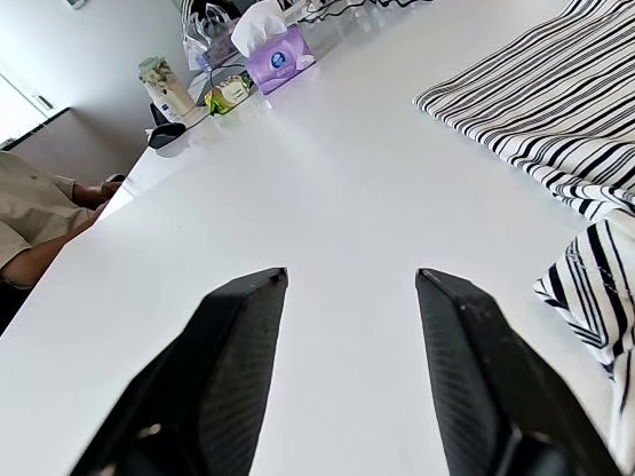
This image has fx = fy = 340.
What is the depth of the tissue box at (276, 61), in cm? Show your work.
Real size ≈ 12.3 cm
Edge pixels: (251, 78), (306, 42)
Size in pixels = √((306 - 251)² + (78 - 42)²) = 66 px
Depth = focal length · real size / size in pixels = 340 · 12.3 / 66 = 63.4 cm
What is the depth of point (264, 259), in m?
0.30
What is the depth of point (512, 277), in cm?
17.1
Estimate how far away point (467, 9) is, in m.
0.44
